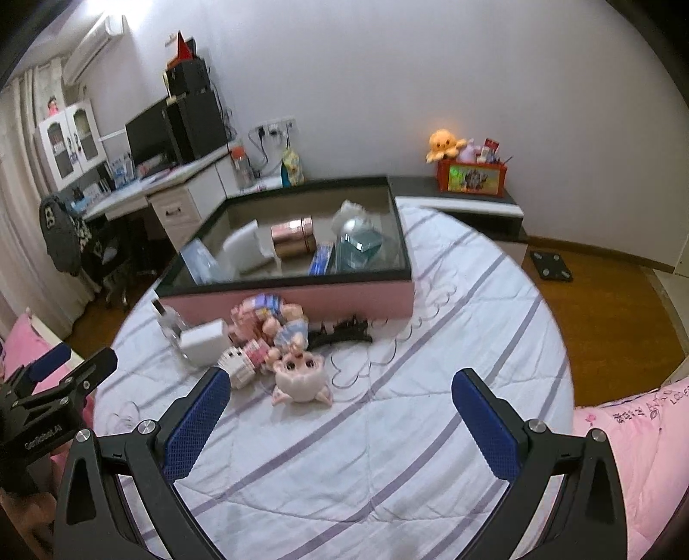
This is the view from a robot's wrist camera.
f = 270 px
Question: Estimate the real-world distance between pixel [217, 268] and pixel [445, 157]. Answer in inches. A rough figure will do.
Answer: 45in

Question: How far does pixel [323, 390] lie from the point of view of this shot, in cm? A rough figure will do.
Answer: 20cm

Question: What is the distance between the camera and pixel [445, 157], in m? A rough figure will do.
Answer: 1.02m

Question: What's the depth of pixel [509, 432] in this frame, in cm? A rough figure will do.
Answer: 6cm

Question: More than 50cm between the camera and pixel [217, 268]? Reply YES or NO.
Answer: NO

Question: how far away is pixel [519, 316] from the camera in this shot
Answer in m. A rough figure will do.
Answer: 0.22m

